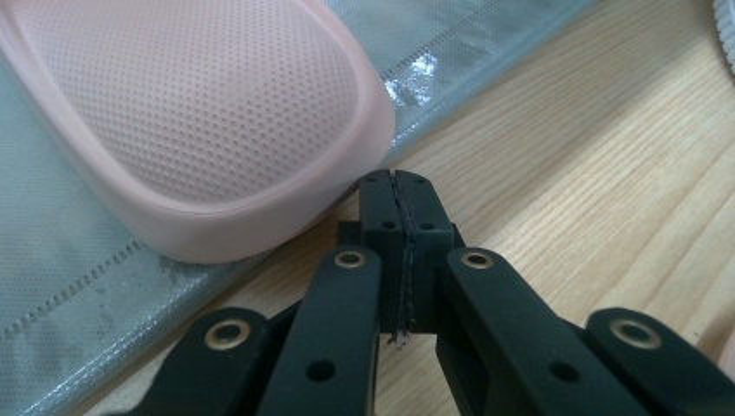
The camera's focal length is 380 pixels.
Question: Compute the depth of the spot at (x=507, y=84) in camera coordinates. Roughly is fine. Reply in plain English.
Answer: 15 cm or so.

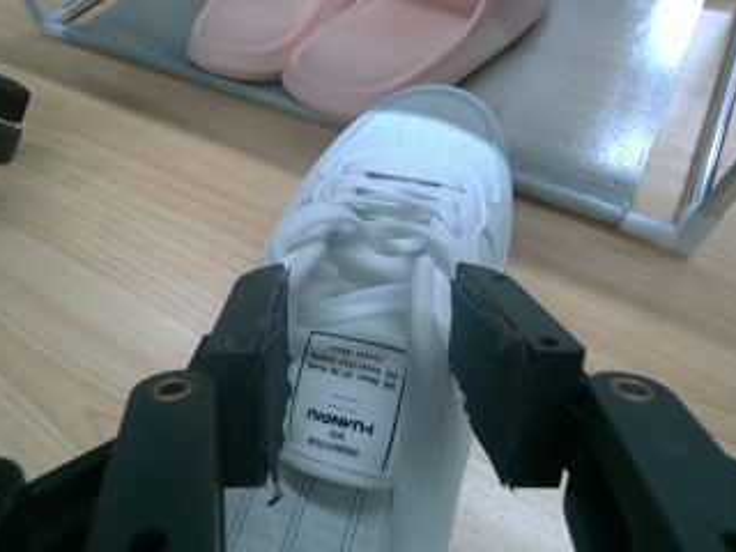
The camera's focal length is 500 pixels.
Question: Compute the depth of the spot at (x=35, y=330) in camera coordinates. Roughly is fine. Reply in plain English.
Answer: 23 cm or so.

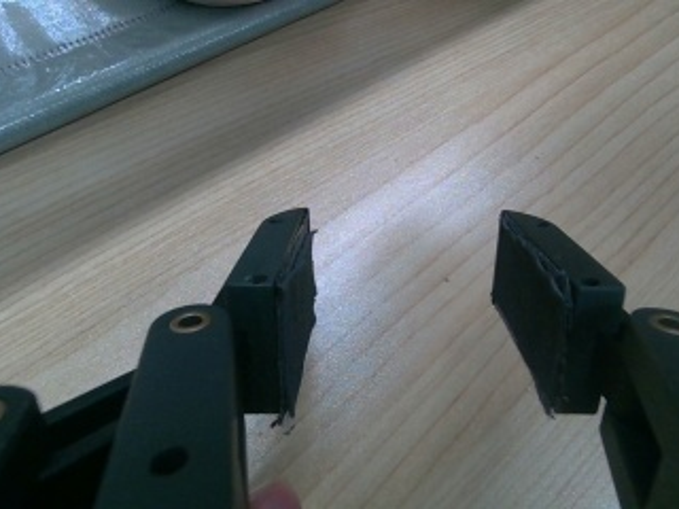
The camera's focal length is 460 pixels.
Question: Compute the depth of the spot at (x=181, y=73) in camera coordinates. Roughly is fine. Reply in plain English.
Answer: 17 cm or so.

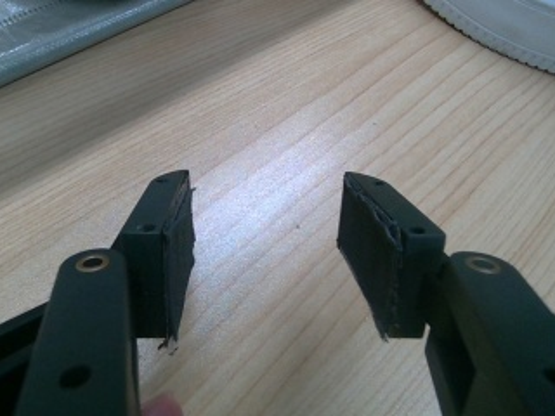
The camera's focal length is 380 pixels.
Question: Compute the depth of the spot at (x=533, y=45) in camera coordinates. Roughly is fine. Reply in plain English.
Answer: 20 cm or so.

